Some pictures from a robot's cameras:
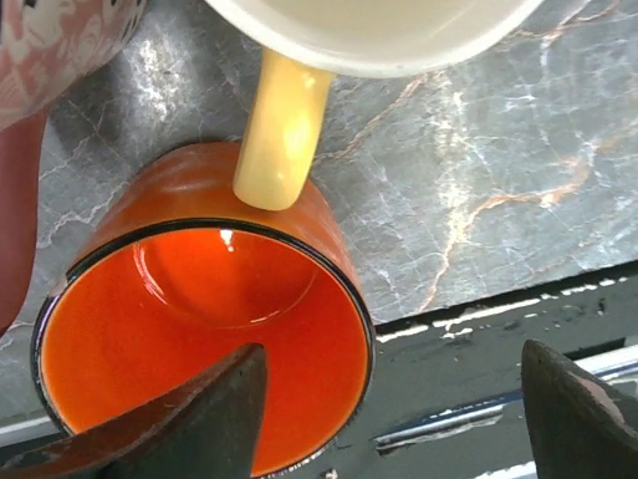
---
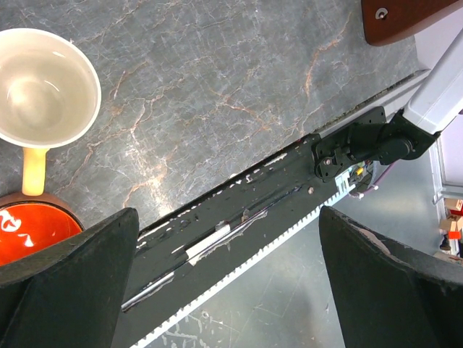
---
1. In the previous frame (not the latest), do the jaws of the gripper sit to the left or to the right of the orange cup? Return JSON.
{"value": "right"}
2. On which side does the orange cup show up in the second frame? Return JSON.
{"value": "left"}
